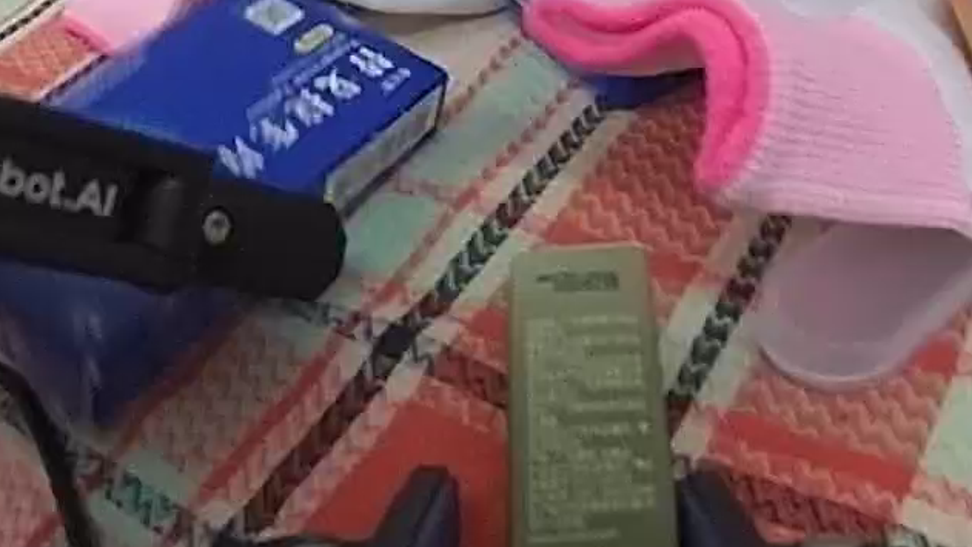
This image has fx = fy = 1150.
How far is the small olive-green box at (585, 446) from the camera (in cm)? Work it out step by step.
True size ≈ 1.9 cm
Edge pixels: (507, 449), (669, 443)
Apparent size = sqrt((669 - 507)^2 + (449 - 443)^2) = 162 px
Depth = focal length * true size / apparent size = 1150 * 1.9 / 162 = 13.5 cm
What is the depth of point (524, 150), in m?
0.246
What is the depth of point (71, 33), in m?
0.313
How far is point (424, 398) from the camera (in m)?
0.195
